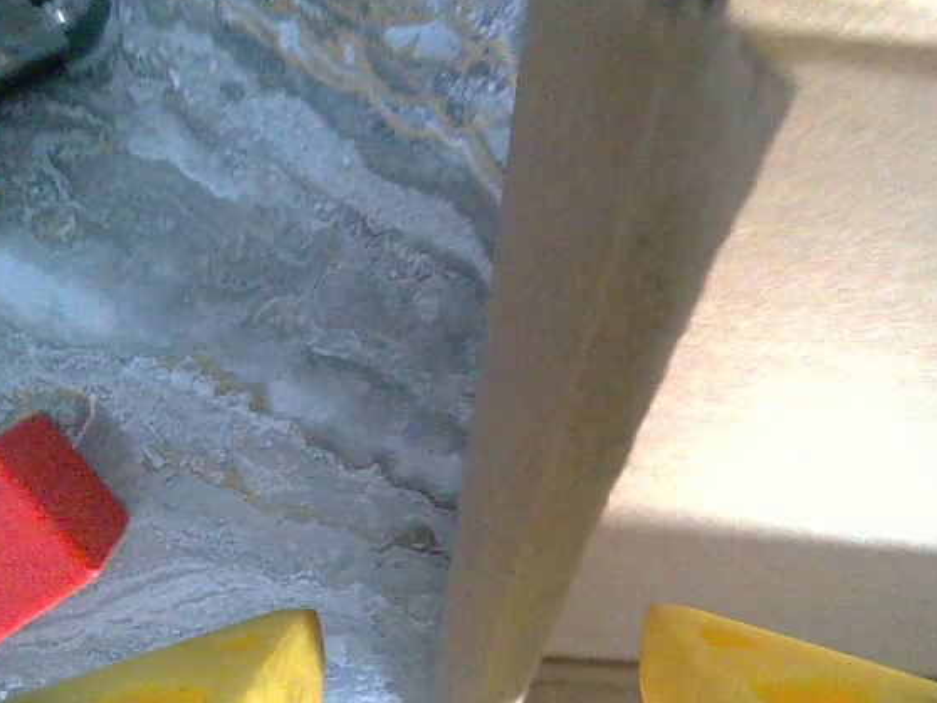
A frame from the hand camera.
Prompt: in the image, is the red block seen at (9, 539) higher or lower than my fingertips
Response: Higher.

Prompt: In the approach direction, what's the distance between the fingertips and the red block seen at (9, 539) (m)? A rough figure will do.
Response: Around 0.02 meters.

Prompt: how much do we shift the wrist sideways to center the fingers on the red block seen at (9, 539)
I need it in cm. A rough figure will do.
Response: 8 centimeters to the left.

